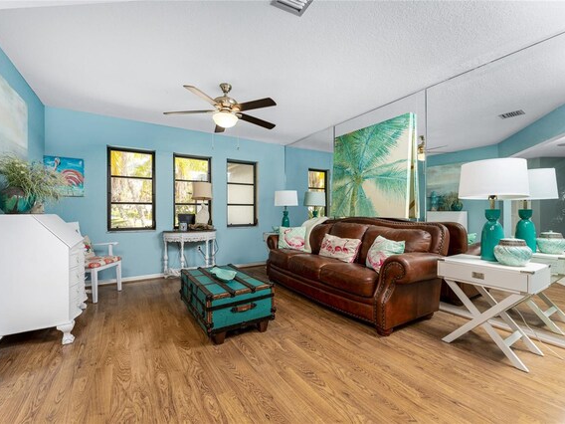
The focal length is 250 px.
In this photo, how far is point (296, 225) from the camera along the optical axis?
18.5 ft

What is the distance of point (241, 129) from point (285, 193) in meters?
1.43

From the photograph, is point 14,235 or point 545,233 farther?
point 545,233

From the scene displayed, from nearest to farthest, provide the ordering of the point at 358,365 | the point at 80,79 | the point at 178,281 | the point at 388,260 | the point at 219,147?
the point at 358,365 → the point at 388,260 → the point at 80,79 → the point at 178,281 → the point at 219,147

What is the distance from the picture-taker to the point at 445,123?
3387 millimetres

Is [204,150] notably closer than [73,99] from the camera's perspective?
No

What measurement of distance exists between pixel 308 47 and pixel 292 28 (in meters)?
0.28

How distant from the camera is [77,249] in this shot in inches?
89.0

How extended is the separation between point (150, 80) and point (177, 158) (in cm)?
179

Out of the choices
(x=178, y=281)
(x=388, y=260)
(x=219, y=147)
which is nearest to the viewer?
(x=388, y=260)

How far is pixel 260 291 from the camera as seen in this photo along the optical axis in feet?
7.52

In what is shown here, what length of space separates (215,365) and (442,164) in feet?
10.5

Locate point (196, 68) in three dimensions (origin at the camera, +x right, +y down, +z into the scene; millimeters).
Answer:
(-905, -1509, 2620)

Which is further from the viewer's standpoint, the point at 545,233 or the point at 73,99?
the point at 73,99

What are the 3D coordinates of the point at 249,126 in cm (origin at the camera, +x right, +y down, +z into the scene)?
(-59, -150, 440)

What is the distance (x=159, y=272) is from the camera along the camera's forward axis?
4.26m

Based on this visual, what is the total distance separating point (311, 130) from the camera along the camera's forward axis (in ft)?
15.6

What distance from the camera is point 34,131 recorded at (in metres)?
3.08

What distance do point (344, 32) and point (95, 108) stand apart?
3.58m

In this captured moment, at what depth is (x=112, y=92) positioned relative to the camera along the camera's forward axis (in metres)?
3.13

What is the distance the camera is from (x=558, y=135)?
2262 mm

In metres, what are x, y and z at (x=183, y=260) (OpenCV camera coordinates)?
(-1.65, 0.81, 4.16)

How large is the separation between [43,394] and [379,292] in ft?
8.19
